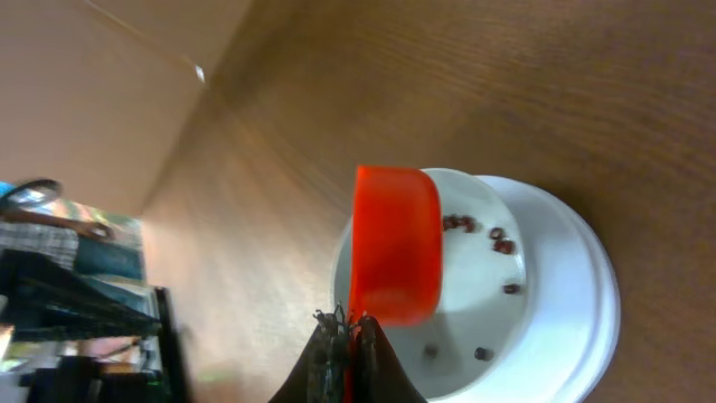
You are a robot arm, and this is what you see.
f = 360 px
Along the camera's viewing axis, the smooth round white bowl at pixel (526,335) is seven inches out.
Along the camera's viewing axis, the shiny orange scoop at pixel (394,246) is five inches out.
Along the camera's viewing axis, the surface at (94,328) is nine inches out.
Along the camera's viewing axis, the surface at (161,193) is thirty-two inches out.
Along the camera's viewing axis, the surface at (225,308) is nineteen inches out.
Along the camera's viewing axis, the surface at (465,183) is eight inches out.
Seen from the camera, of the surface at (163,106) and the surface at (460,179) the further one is the surface at (163,106).
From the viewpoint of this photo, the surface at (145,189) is thirty-six inches away.
